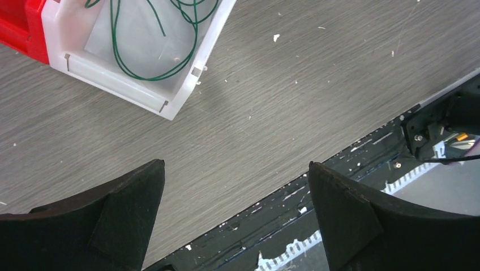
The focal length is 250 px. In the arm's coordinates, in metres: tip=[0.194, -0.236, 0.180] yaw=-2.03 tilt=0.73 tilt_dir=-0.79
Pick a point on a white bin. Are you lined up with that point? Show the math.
White bin: pixel (180, 93)
Where the gripper would land, going straight down: (200, 126)
Gap right in the image ~ -0.027 m
Gap up in the image ~ 0.043 m
Image right, in the arm's axes = (cos(yaw), sin(yaw)) = (cos(-2.03), sin(-2.03)) = (-0.443, -0.896)
Image up, in the arm's axes = (-sin(yaw), cos(yaw)) = (0.896, -0.443)
Move = gap right * image right + gap up * image up = -0.027 * (-0.443, -0.896) + 0.043 * (0.896, -0.443) = (0.050, 0.005) m
New position = tip + move = (0.194, -0.236) + (0.050, 0.005) = (0.244, -0.231) m
Length of the move = sqrt(0.050**2 + 0.005**2) = 0.050 m
Lined up (within 0.02 m)? 0.050 >= 0.02, so no
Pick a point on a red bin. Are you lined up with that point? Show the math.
Red bin: pixel (20, 27)
Where the gripper would land, going straight down: (200, 126)
Gap right in the image ~ -0.153 m
Gap up in the image ~ 0.097 m
Image right, in the arm's axes = (cos(yaw), sin(yaw)) = (cos(-2.03), sin(-2.03)) = (-0.443, -0.896)
Image up, in the arm's axes = (-sin(yaw), cos(yaw)) = (0.896, -0.443)
Move = gap right * image right + gap up * image up = -0.153 * (-0.443, -0.896) + 0.097 * (0.896, -0.443) = (0.155, 0.094) m
New position = tip + move = (0.194, -0.236) + (0.155, 0.094) = (0.349, -0.142) m
Length of the move = sqrt(0.155**2 + 0.094**2) = 0.181 m
Lined up (within 0.02 m)? 0.181 >= 0.02, so no
